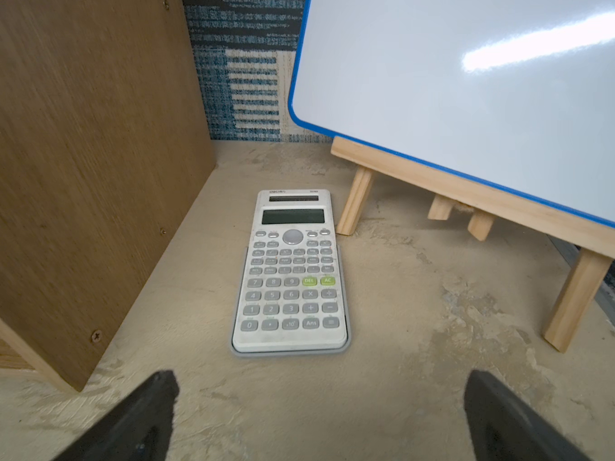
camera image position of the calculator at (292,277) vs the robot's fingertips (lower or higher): Higher.
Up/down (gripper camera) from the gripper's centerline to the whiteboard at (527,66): Up.
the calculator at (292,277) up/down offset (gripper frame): Down 6.0 cm.
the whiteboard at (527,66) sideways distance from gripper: Right 12.8 cm.
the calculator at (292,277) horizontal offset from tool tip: Left 2.5 cm.
